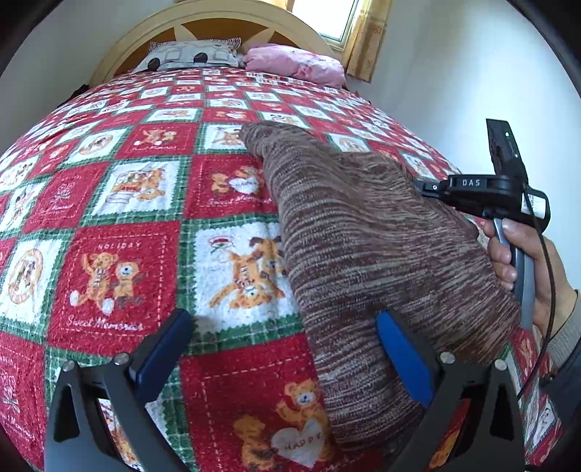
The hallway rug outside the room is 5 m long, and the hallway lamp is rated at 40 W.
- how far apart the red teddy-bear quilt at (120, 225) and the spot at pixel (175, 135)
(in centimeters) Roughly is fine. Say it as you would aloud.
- fifteen centimetres
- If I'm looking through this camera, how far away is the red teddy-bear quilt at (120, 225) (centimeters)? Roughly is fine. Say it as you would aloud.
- thirteen centimetres
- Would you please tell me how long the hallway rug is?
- The hallway rug is 5 m long.
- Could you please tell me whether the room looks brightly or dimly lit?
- Brightly lit
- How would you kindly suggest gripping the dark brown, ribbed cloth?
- Pinch an edge gently, lift slowly
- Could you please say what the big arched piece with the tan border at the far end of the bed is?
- A headboard
